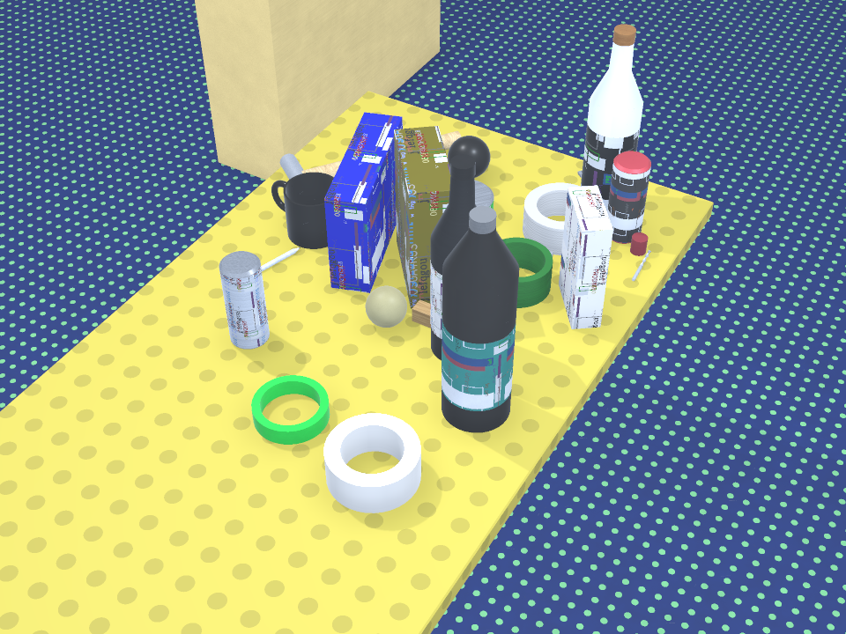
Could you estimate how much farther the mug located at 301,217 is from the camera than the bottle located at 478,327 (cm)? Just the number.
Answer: 35
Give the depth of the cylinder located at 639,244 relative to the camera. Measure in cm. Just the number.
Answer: 174
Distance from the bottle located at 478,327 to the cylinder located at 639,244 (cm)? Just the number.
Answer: 45
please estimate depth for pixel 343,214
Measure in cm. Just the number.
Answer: 161
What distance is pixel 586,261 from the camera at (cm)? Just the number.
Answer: 156
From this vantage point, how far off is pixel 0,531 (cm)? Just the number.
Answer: 140
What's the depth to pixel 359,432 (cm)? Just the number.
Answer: 145
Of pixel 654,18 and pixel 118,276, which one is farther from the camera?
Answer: pixel 654,18
